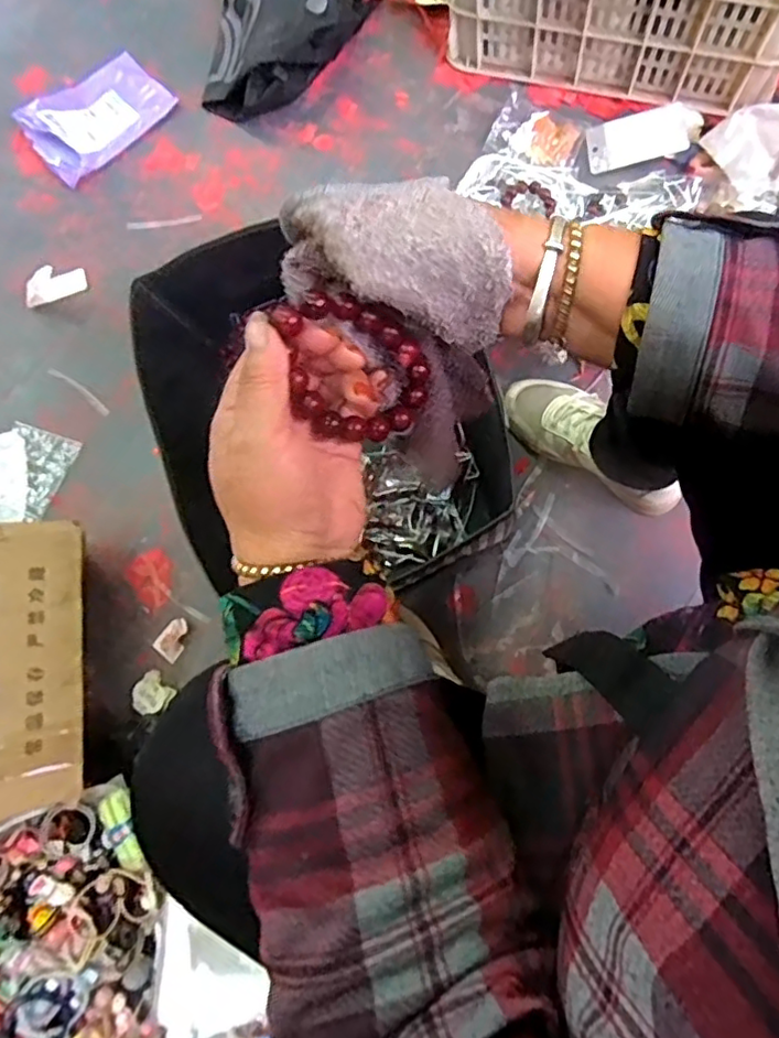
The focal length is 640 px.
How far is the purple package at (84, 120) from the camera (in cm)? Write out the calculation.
Endpoints: (38, 156), (151, 76)
Real size ≈ 20.8 cm
Apparent size = sqrt((151 - 38)^2 + (156 - 76)^2) = 138 px
Distance = focal length * real size / apparent size = 640 * 20.8 / 138 = 96.5 cm
